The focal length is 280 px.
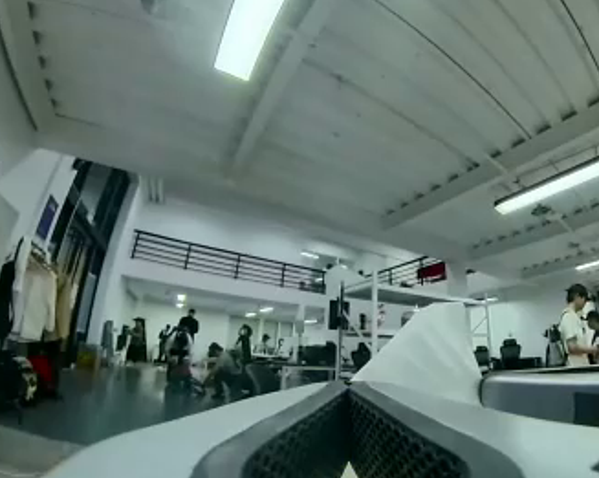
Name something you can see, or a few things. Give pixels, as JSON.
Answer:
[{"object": "tissue", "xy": [425, 347]}]

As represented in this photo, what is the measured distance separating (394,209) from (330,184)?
870 mm

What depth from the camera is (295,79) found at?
5.451 ft

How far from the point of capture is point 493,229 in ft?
10.504

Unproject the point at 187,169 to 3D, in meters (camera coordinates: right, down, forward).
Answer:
(-1.009, -0.621, 2.440)

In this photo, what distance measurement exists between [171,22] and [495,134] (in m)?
2.324

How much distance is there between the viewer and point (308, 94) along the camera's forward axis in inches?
69.13

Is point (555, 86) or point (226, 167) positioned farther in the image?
point (226, 167)

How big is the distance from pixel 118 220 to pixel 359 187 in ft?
17.861

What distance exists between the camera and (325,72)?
5.186 ft

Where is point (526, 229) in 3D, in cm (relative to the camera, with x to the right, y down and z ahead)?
(312.2, -15.1, 308.1)

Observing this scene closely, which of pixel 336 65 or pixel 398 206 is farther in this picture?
pixel 398 206

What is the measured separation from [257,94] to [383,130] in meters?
0.951

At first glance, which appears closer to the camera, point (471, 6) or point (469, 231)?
point (471, 6)

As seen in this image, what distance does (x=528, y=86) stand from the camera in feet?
4.273

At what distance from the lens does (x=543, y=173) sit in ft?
6.330

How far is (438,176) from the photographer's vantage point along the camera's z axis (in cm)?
236.3

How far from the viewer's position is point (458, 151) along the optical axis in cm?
200.2
